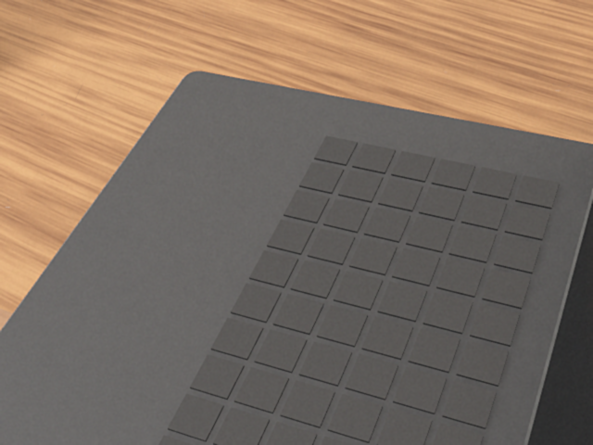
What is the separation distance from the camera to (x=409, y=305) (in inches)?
15.03

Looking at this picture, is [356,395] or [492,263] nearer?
[356,395]

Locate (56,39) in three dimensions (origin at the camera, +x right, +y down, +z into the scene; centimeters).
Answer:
(-14.1, -10.8, 55.5)

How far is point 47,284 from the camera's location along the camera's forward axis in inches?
16.11

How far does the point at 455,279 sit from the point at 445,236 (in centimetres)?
2.4

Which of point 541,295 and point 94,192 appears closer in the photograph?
point 541,295

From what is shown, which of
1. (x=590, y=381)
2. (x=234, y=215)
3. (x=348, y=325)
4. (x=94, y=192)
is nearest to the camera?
(x=590, y=381)

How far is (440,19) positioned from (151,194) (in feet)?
0.665

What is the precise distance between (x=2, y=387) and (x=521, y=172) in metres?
0.241

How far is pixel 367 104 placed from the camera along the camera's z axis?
0.469 metres

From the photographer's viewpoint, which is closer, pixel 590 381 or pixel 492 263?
pixel 590 381

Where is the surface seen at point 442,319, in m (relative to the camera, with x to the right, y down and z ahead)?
(0.058, 0.038, 0.376)

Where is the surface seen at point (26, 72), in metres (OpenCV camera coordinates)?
(-0.153, -0.085, 0.536)

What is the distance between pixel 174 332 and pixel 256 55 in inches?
7.86

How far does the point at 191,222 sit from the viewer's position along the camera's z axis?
0.426 metres

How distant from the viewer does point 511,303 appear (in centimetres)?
37.8

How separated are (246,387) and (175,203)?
10.9cm

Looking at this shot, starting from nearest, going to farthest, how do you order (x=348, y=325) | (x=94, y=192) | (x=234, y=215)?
(x=348, y=325), (x=234, y=215), (x=94, y=192)

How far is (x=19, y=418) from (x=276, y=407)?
0.099 meters

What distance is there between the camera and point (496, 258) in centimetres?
39.4

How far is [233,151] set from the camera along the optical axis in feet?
1.493

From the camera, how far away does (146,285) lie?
403 millimetres

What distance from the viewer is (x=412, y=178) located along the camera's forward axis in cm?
43.0
